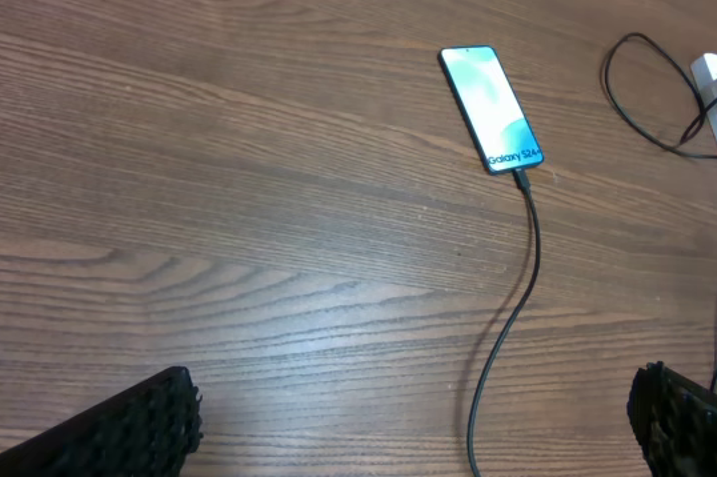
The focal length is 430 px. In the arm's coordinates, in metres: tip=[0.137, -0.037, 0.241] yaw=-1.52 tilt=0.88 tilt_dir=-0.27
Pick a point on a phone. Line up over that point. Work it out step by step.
Phone: pixel (497, 123)
Where the gripper would land: (277, 397)
Gap right in the picture: about 0.200 m
Gap up in the picture: about 0.284 m
Picture right, in the arm's axes = (cos(yaw), sin(yaw)) = (cos(-1.52), sin(-1.52)) = (0.051, -0.999)
Picture up, in the arm's axes = (-sin(yaw), cos(yaw)) = (0.999, 0.051)
Move = gap right * picture right + gap up * picture up = 0.200 * (0.051, -0.999) + 0.284 * (0.999, 0.051) = (0.294, -0.185) m
New position = tip + move = (0.137, -0.037) + (0.294, -0.185) = (0.431, -0.222) m
Length of the move = sqrt(0.294^2 + (-0.185)^2) = 0.347 m
Lined up before moving (within 0.02 m)? 0.347 >= 0.02, so no
